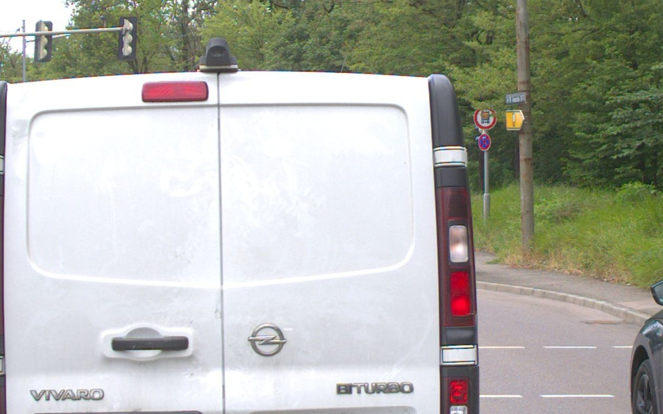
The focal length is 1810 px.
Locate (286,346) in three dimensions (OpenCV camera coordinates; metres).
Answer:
(-0.15, 0.46, 6.03)

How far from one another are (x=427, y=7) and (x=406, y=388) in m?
58.7

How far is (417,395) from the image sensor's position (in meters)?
6.14

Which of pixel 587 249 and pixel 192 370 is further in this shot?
pixel 587 249

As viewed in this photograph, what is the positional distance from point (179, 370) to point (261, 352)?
0.28 metres

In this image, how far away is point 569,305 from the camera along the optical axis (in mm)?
23747

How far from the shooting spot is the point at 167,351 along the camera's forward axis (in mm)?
6041

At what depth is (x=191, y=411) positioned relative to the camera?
605 cm

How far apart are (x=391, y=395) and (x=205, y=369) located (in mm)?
632

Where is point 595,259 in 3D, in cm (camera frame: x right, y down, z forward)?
(414, 83, 2850)

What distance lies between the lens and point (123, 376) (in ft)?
20.0

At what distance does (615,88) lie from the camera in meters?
38.9

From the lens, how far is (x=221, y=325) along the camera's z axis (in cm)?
606

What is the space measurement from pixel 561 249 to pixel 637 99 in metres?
6.13

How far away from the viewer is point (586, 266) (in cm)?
2965

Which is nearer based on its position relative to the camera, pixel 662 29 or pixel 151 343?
pixel 151 343

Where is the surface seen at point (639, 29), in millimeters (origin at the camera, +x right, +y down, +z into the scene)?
(6634, -3781, 39108)

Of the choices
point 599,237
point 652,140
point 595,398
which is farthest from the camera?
point 652,140

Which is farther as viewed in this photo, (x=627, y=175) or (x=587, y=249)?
(x=627, y=175)

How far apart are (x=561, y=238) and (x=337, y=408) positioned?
26436 millimetres

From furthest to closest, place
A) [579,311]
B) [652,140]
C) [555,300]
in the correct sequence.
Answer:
1. [652,140]
2. [555,300]
3. [579,311]

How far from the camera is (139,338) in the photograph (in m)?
6.07

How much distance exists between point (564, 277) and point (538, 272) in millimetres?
2031
